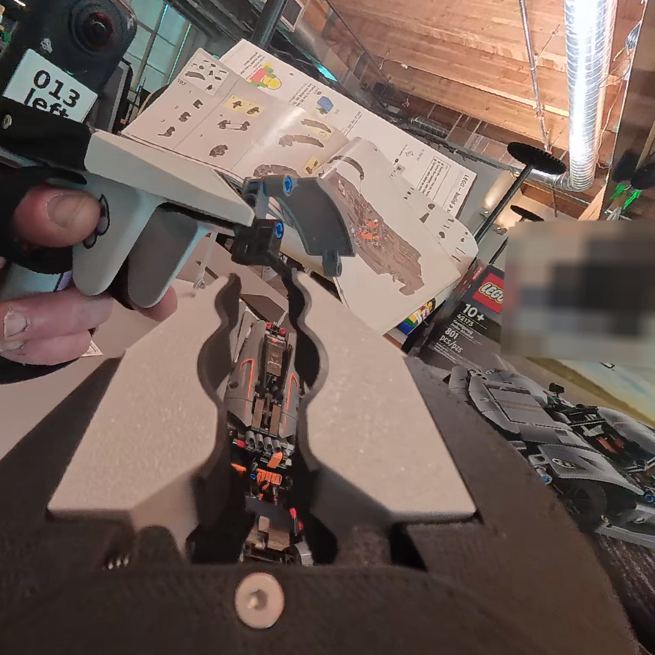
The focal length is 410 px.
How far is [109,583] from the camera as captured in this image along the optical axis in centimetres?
4.8

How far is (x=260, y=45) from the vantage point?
3.432 feet

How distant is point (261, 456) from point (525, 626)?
293 mm

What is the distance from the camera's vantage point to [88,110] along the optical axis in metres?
0.21

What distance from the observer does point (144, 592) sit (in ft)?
0.16

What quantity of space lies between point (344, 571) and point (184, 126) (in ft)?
1.96

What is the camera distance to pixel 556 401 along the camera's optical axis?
0.55 metres

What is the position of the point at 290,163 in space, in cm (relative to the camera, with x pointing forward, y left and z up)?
(54.2, 5.5, 22.1)

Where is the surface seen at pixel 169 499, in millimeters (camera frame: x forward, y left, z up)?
(63, 26, -27)

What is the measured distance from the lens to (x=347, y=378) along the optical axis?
0.296 ft

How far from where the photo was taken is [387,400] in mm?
86

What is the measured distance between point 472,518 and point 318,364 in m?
0.04

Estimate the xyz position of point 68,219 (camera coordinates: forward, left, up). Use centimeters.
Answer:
(13.7, 9.7, 4.0)

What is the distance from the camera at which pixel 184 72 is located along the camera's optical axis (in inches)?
22.07

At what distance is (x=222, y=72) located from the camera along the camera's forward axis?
0.58m
